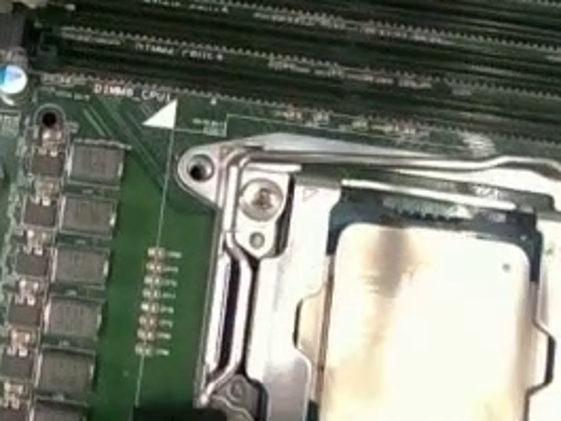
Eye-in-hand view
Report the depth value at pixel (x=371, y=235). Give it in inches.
Around 6.9 inches
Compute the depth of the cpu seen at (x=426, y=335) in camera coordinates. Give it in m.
Around 0.175 meters
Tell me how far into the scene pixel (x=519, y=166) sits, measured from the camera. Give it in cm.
Around 18.6 centimeters
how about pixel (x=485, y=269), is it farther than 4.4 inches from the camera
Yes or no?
Yes
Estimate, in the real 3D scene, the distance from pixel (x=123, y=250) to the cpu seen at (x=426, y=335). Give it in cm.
Around 6.2 centimeters
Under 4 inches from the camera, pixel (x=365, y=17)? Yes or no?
No
